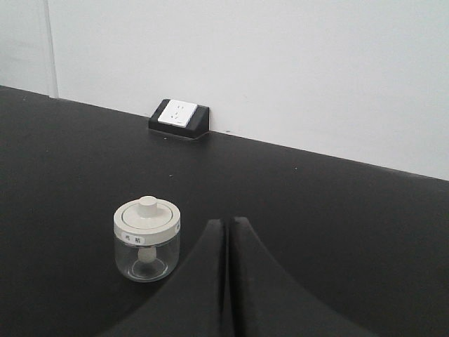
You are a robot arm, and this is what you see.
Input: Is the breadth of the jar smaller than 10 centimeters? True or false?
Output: true
